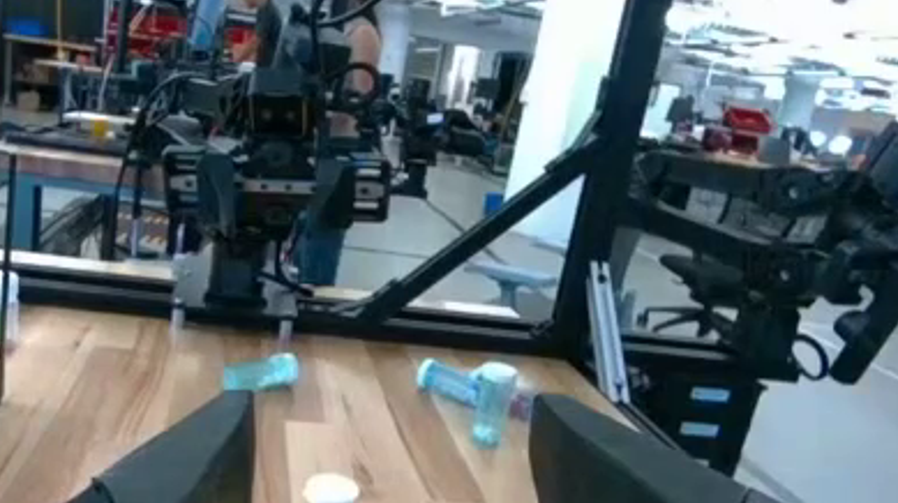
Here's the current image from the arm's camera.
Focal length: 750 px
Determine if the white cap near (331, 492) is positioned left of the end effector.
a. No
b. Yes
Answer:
b.
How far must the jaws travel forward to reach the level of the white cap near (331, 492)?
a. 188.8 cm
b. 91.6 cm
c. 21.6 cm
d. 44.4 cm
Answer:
c.
